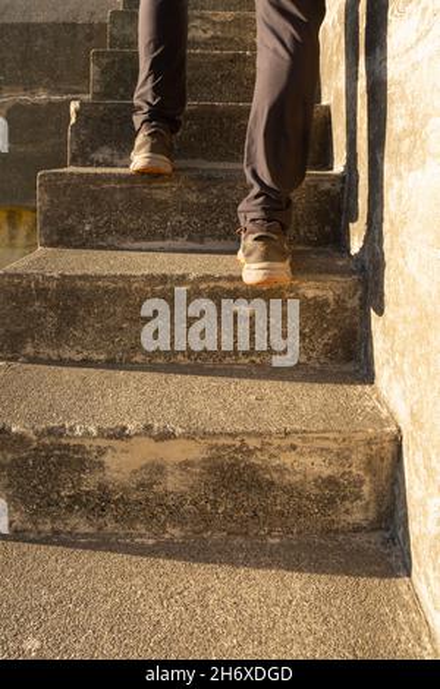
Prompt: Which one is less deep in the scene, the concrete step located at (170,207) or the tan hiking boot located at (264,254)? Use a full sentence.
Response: The nearer to the camera, of the concrete step located at (170,207) and the tan hiking boot located at (264,254), is the tan hiking boot.

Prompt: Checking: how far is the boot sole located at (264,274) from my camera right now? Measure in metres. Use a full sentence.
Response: In camera coordinates, the boot sole located at (264,274) has a depth of 1.67 meters.

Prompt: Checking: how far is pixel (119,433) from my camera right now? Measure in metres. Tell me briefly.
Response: Pixel (119,433) appears at a camera distance of 1.52 meters.

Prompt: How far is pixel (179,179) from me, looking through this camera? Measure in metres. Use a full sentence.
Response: Seen from the camera, pixel (179,179) lies at a depth of 1.94 meters.

